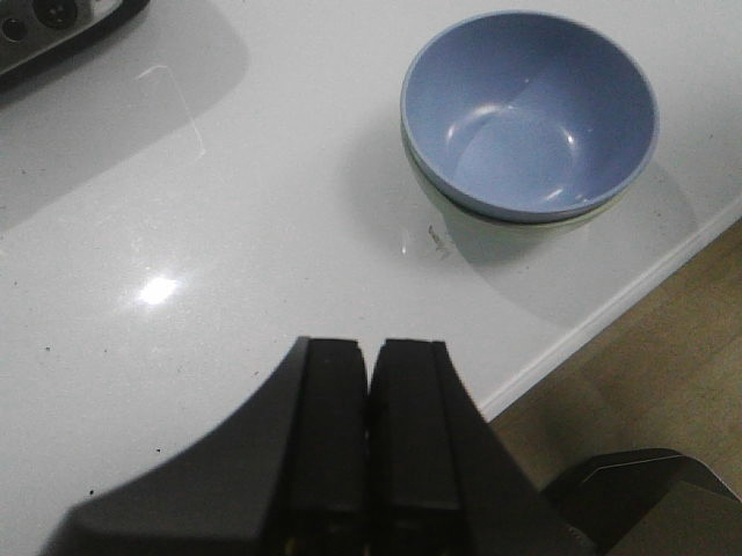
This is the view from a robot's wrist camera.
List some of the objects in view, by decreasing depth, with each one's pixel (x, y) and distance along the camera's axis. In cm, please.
- black and silver device: [35, 35], 39.2 cm
- blue bowl: [518, 117], 36.3 cm

